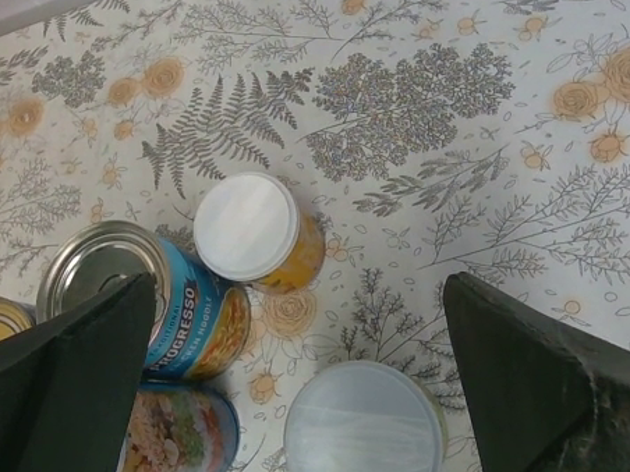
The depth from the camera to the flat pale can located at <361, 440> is 26.1 centimetres.
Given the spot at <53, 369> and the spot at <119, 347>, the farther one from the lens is the spot at <119, 347>.
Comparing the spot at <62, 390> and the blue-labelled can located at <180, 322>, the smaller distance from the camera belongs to the spot at <62, 390>.
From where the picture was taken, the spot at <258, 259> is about 31.6 centimetres away.
